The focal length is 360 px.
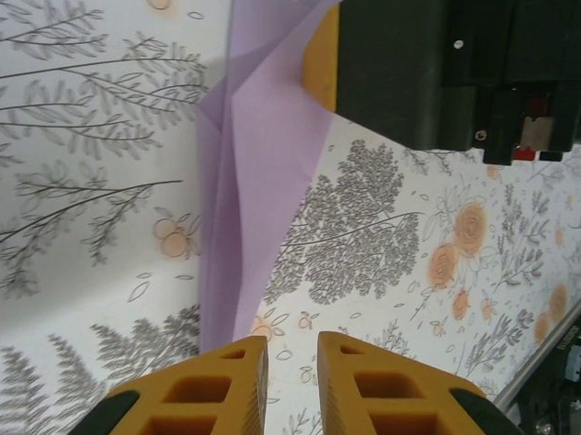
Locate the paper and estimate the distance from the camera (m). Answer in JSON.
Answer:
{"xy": [257, 180], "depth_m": 0.162}

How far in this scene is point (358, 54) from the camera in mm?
120

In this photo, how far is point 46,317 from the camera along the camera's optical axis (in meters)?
0.12

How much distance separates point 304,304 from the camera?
0.18 metres

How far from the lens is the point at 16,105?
0.11 meters

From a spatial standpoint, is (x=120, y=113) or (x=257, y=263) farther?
(x=257, y=263)

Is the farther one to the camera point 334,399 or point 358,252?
point 358,252

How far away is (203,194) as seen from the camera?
0.487 feet

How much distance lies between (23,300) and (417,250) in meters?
0.20

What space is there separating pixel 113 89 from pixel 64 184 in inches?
1.49

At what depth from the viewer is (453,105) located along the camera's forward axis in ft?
0.36

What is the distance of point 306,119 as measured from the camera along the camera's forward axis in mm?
175

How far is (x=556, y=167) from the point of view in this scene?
0.34m

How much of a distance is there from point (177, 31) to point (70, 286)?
0.339 ft

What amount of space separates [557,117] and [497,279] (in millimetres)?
225

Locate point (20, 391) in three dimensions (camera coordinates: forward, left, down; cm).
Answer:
(11.7, 8.9, 5.7)

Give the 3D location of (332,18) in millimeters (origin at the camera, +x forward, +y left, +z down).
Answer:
(123, -14, -68)

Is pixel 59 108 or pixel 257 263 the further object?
pixel 257 263
